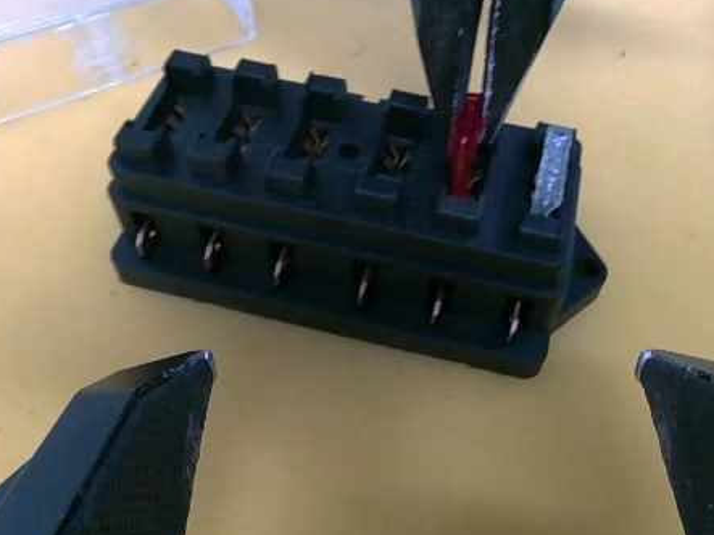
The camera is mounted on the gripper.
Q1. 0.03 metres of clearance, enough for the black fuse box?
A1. no

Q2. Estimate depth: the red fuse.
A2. Approximately 0.118 metres.

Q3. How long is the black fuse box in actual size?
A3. I'd say 0.101 metres.

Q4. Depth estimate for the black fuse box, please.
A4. I'd estimate 0.117 metres.

